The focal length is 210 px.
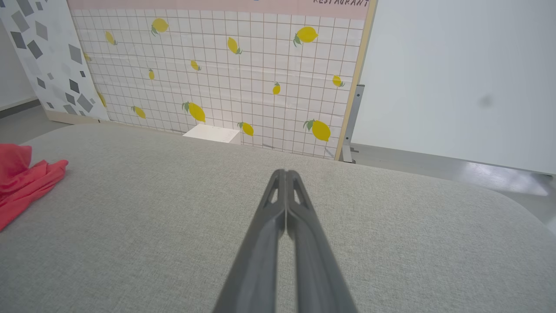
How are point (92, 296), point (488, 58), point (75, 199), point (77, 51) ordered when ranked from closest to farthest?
1. point (92, 296)
2. point (75, 199)
3. point (488, 58)
4. point (77, 51)

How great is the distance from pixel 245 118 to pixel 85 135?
60.2 centimetres

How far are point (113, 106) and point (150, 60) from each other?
410mm

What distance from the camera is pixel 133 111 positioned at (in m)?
1.124

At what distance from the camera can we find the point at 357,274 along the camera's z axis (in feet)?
0.762

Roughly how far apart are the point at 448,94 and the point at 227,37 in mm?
949

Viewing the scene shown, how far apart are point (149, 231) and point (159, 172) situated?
129 mm

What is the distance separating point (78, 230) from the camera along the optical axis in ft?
0.845

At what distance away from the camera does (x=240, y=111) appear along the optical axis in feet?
3.200

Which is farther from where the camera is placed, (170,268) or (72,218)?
(72,218)

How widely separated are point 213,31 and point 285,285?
89.8 cm

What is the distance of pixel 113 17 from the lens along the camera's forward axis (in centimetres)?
87.6

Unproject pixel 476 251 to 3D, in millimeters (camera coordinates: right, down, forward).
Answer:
(258, 127, 268)

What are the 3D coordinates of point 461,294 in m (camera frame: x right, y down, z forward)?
(0.197, 0.151, 0.220)

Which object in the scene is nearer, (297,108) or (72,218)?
(72,218)

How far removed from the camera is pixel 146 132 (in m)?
0.516

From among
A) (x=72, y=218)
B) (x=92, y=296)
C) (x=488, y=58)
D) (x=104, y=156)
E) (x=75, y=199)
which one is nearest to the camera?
(x=92, y=296)

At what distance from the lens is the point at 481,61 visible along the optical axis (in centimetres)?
81.3

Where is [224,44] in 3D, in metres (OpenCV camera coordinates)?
(-0.210, -0.434, 0.838)

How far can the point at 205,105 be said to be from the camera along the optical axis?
100.3 cm

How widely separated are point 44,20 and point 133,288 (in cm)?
146.1

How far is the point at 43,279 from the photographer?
8.22 inches

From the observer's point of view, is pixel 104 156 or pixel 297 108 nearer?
pixel 104 156
